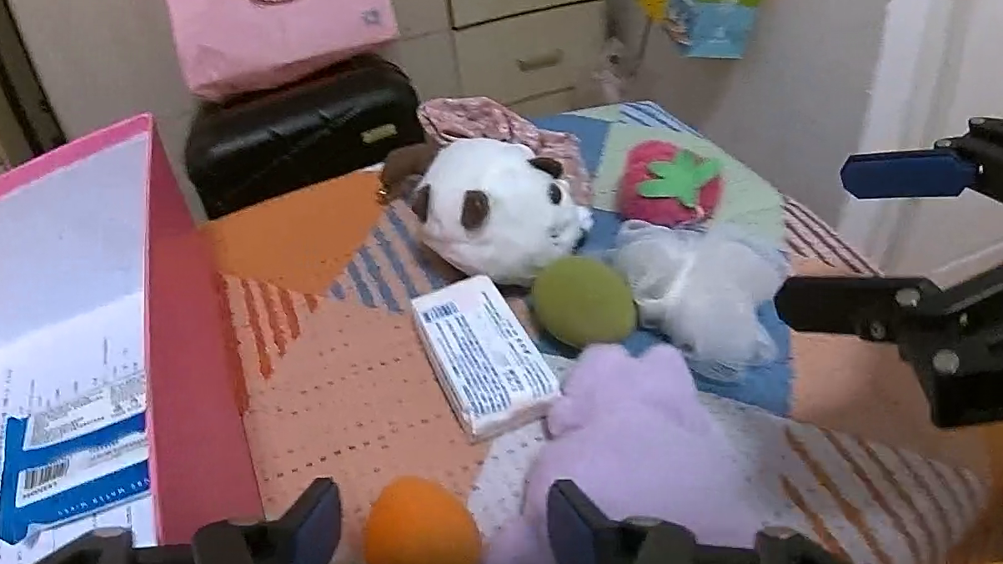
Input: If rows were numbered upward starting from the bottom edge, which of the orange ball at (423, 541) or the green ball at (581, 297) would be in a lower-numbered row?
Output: the orange ball
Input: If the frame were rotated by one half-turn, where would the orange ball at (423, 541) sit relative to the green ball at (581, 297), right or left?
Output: right
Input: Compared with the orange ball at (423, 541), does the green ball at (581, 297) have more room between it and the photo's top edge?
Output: no
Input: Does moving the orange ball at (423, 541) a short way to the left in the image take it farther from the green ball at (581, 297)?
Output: yes
